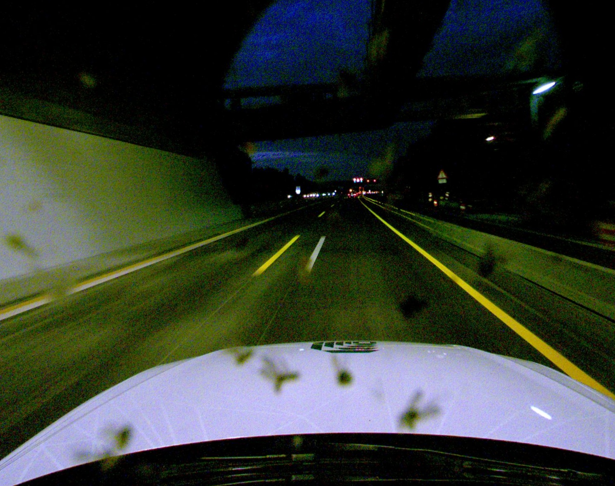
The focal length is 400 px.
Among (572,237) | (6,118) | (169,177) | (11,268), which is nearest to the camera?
(6,118)

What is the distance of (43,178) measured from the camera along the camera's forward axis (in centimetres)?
893

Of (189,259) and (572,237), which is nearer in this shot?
(189,259)

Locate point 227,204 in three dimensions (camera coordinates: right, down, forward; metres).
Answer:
(-4.18, -2.14, 21.90)

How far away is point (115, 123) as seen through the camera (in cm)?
1069

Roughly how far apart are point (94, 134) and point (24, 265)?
11.7 ft

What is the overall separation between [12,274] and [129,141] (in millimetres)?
5045

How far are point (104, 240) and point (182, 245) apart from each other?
2009 mm

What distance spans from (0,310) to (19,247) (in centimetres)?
299

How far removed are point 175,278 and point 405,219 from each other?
48.1ft

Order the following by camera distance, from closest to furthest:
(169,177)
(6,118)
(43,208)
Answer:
(6,118) → (43,208) → (169,177)

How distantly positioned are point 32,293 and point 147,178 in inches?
291

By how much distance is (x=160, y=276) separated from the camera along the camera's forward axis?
786 centimetres

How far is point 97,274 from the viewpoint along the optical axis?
8158 millimetres

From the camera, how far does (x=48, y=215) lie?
915 cm

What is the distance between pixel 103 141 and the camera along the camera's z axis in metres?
10.6

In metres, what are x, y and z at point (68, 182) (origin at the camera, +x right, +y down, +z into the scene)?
(-5.51, -1.44, 9.74)

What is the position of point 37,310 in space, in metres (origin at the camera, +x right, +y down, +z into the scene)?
(-3.58, 0.85, 5.88)

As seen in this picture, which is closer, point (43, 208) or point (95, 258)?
point (43, 208)

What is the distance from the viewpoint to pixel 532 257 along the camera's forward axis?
6301 mm

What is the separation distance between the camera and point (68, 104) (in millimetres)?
8887

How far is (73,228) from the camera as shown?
32.6ft

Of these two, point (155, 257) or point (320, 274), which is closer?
point (320, 274)
